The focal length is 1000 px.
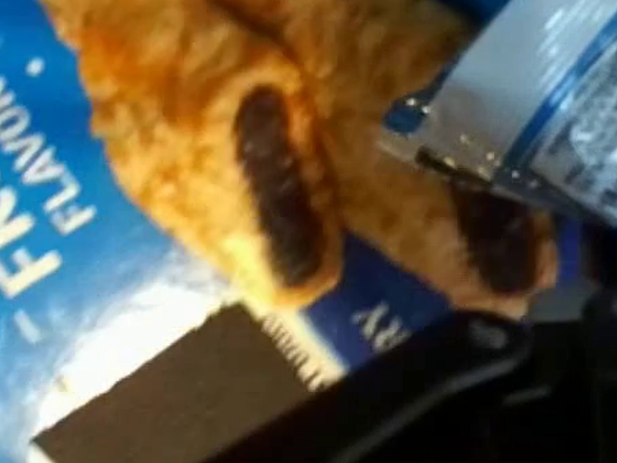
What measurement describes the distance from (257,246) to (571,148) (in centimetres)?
6.6

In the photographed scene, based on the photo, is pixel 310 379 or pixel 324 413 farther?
pixel 310 379

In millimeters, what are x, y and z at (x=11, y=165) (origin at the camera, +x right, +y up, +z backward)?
(-52, 12, -188)

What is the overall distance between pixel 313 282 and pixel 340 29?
4.8 centimetres

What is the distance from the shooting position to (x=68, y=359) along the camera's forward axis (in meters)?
0.20

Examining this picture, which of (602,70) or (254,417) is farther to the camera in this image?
(254,417)

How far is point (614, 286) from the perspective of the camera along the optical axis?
133 millimetres

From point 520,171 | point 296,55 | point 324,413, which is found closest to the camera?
point 324,413

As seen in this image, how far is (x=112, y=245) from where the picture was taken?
0.19m

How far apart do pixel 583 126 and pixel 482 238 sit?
1.74 inches

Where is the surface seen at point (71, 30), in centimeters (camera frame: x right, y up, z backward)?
(-4.1, 3.6, -18.3)

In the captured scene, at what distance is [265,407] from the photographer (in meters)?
0.20

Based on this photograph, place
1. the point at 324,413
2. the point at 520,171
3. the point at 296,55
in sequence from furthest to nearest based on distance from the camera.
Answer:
the point at 296,55
the point at 520,171
the point at 324,413

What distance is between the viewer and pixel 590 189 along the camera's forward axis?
0.15m

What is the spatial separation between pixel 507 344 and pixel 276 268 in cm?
8.0

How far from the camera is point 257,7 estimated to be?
18.1 centimetres

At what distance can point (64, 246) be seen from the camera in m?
0.19

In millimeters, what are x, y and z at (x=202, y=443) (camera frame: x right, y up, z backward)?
(-19, -40, -201)

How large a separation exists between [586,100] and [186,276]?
0.08 metres

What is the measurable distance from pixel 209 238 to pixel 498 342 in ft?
0.28

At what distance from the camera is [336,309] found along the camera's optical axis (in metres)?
0.19

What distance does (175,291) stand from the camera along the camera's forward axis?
0.19 metres

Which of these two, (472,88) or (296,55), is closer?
(472,88)
